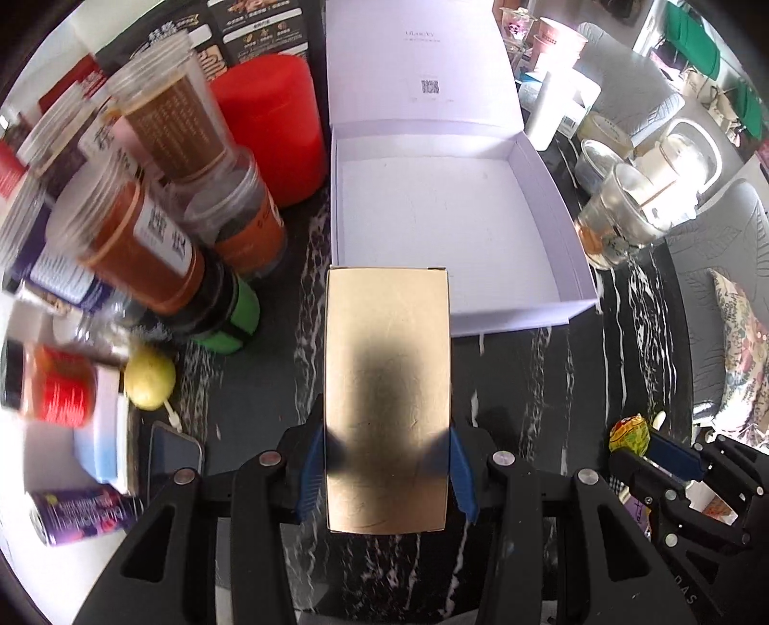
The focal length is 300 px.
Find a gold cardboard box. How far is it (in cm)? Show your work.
Position in the image: (388, 385)
Edge pixels: (324, 400), (450, 402)
Size in the image = sqrt((450 - 324)^2 + (402 - 400)^2) = 126 px
Physical size: about 4.4 cm
Depth = focal length * physical size / size in the image = 300 * 4.4 / 126 = 10.5 cm
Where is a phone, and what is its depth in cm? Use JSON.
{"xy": [173, 456], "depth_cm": 21.5}
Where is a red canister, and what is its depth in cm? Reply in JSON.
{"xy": [274, 125], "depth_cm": 18.9}
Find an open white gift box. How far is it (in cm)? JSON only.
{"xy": [566, 269], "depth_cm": 24.5}
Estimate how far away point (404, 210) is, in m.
0.29
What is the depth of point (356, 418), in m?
0.10
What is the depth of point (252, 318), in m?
0.24
